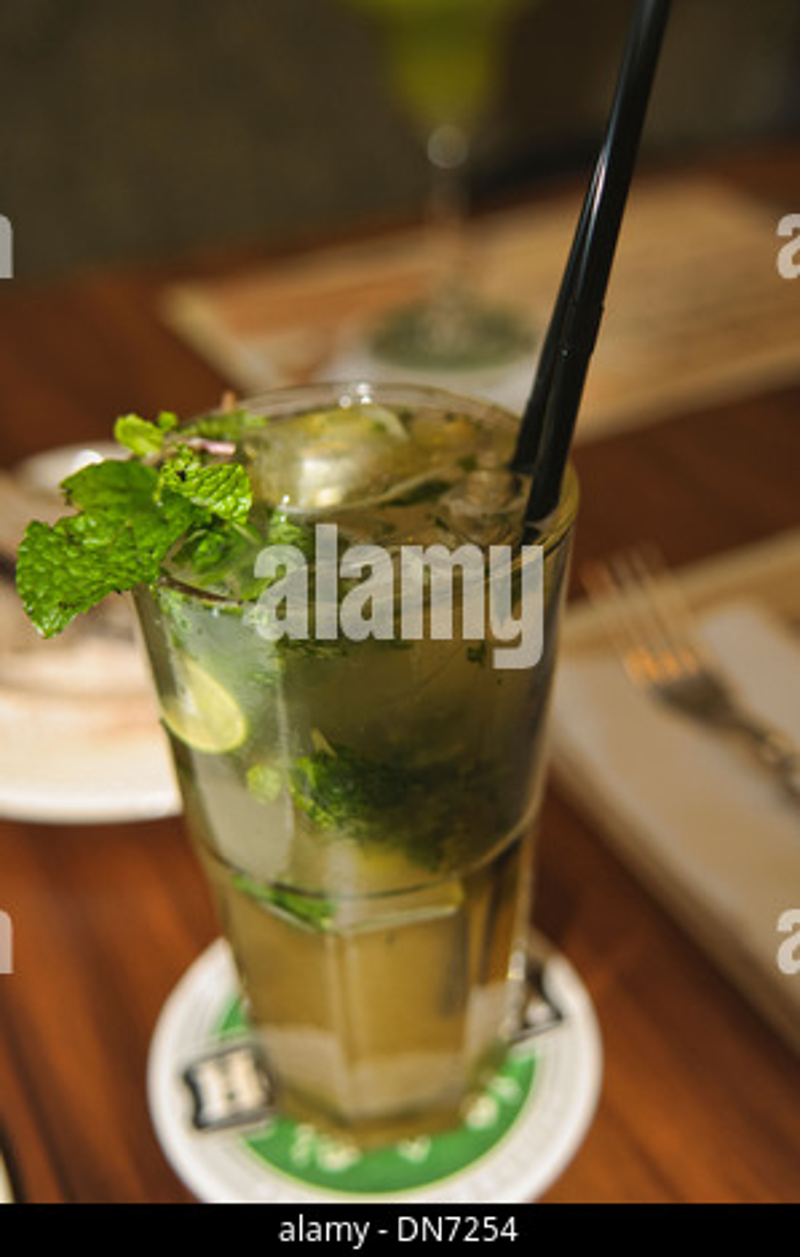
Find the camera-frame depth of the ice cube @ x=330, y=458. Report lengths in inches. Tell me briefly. Roughly 14.8 inches from the viewpoint.
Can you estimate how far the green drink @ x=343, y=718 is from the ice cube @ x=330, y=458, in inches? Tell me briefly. ~2.7 inches
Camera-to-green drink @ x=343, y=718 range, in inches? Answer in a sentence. Its depth is about 13.0 inches.
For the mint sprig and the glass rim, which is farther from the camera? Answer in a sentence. The glass rim sits farther back.
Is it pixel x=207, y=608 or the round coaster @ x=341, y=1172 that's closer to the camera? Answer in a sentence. Pixel x=207, y=608 is closer to the camera.
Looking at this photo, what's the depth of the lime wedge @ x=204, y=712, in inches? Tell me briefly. 13.6 inches or so.
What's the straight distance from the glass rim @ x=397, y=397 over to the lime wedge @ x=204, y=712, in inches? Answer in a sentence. I'd say 3.5 inches.
